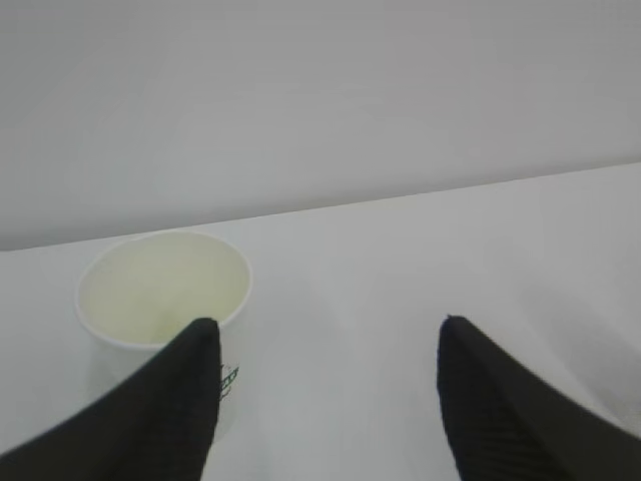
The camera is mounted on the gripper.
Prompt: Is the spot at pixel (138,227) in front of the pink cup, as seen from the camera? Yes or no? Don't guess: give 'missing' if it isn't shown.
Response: missing

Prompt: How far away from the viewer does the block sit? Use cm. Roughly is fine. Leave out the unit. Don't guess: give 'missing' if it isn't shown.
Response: missing

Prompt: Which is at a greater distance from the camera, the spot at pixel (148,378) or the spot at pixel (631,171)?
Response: spot at pixel (631,171)

